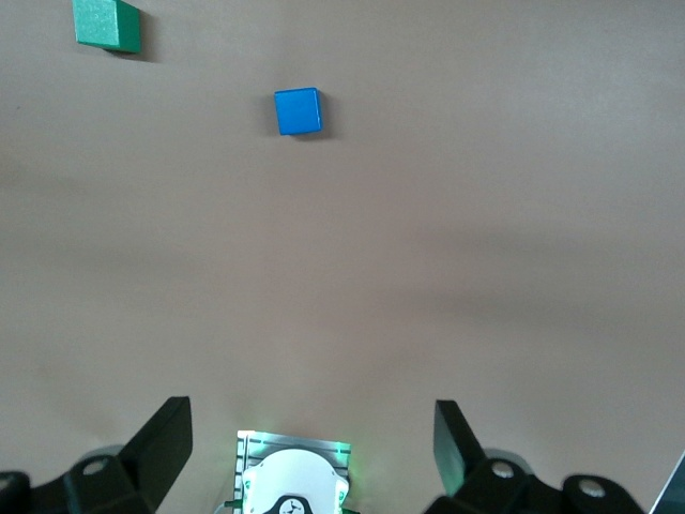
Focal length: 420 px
Between the green cube at pixel (107, 24) and the blue cube at pixel (297, 111), the distance is 22.7cm.
The blue cube at pixel (297, 111) sits 48.6cm from the camera.
Relative to the camera, the green cube at pixel (107, 24) sits at a depth of 45.4cm.
The spot at (245, 228) lies at roughly 58.7cm from the camera.
The straight-line distance between the spot at (553, 169) and the spot at (245, 228) is 43.0cm.
The photo places the spot at (379, 191) at a depth of 56.7cm.
The spot at (634, 293) lies at roughly 61.5cm from the camera.
The distance between the camera and the spot at (376, 183) comes out to 56.3cm.
